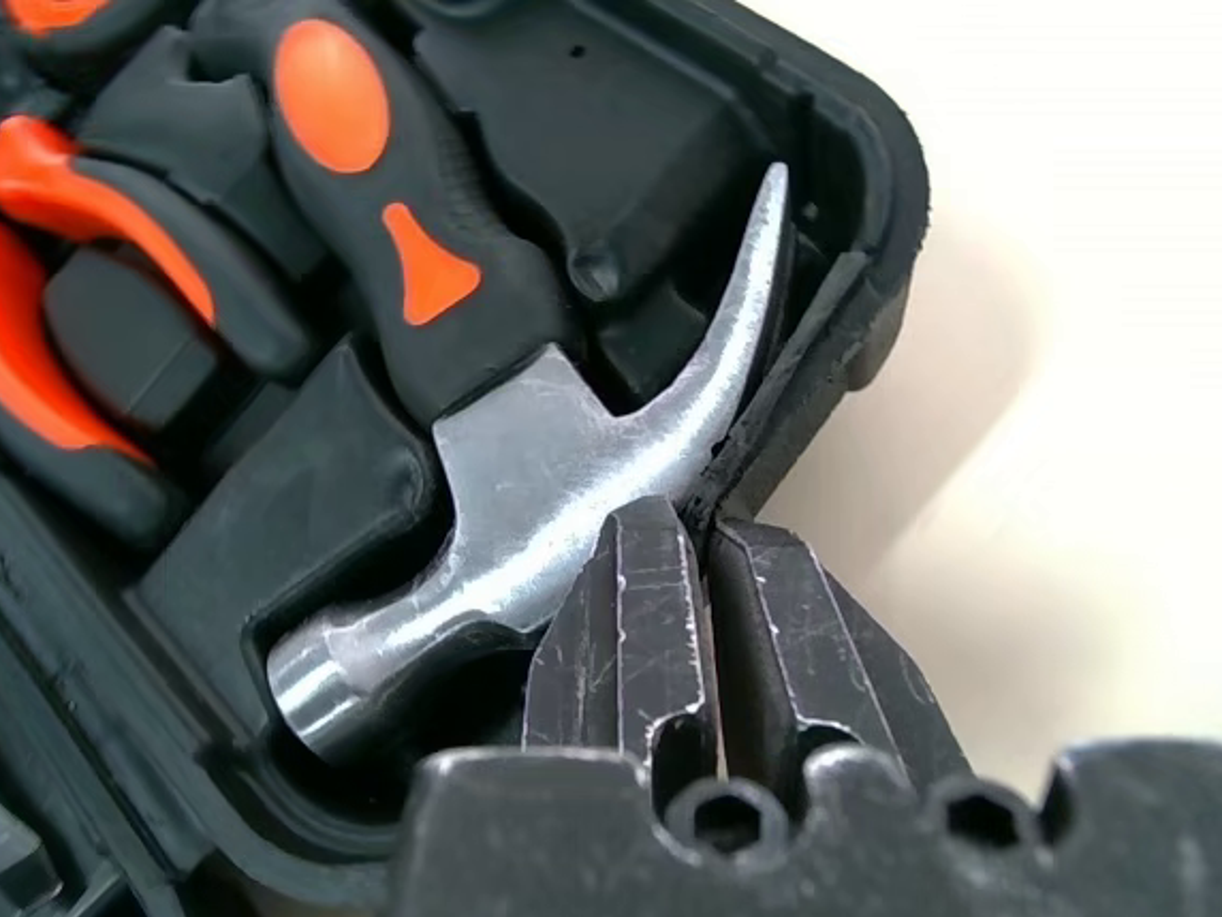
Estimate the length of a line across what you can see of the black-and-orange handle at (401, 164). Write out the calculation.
Actual span ≈ 2.3 cm
Edges: (310, 219), (456, 131)
Span in pixels = sqrt((456 - 310)^2 + (219 - 131)^2) = 170 px
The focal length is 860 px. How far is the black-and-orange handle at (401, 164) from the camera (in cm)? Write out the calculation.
Distance from the camera = focal length * actual span / span in pixels = 860 * 2.3 / 170 = 11.6 cm
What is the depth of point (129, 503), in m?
0.141
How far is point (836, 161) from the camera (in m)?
0.102
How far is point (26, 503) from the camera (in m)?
0.139
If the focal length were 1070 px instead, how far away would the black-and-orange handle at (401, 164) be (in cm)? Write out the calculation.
Distance from the camera = focal length * actual span / span in pixels = 1070 * 2.3 / 170 = 14.5 cm
